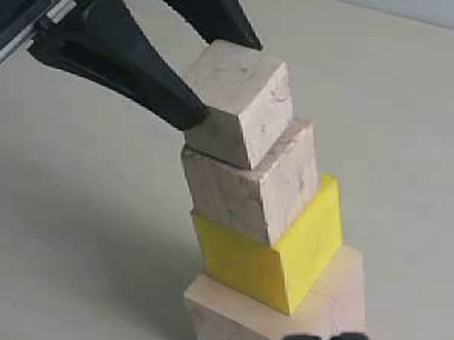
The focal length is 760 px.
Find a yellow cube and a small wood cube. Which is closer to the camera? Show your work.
Yellow cube: pixel (279, 274), depth ~ 41.2 cm
Small wood cube: pixel (242, 82), depth ~ 34.9 cm
Depths: 34.9 < 41.2
Answer: small wood cube
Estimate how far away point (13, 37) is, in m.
0.293
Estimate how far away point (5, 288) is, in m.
0.581
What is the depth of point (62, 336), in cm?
54.6
